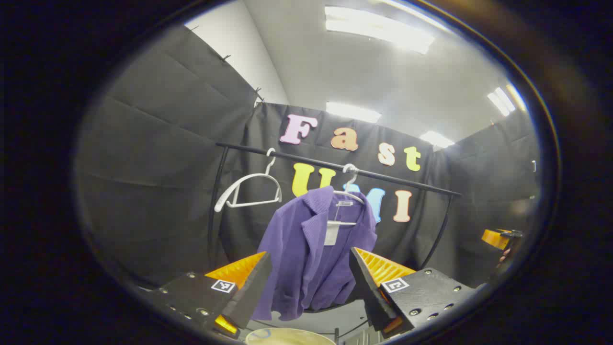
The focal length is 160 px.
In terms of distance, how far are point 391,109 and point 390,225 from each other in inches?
114.98

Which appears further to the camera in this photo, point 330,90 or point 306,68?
point 330,90

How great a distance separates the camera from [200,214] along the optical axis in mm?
880

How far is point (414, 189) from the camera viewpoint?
1216 millimetres

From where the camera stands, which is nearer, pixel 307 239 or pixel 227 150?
pixel 307 239

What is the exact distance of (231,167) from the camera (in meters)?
1.173

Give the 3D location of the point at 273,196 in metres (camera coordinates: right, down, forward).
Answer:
(-0.267, 0.198, 1.186)

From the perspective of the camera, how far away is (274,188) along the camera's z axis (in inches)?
47.47

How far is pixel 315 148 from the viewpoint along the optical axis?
4.363ft

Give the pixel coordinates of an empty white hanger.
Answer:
(249, 189)

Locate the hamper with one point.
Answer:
(287, 335)

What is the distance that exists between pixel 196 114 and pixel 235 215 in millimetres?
925

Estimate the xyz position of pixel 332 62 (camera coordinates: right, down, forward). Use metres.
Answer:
(0.427, -2.088, 1.837)

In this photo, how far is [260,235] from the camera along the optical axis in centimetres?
107.9

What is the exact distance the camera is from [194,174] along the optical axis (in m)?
0.837

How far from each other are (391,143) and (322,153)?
752 mm

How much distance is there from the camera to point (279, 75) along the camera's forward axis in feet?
7.802

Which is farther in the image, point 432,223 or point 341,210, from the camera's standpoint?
point 432,223

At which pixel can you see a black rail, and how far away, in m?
[336, 166], 0.480 m

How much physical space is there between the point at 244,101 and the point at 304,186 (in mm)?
1076

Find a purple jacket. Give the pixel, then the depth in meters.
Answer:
(311, 249), 0.307 meters
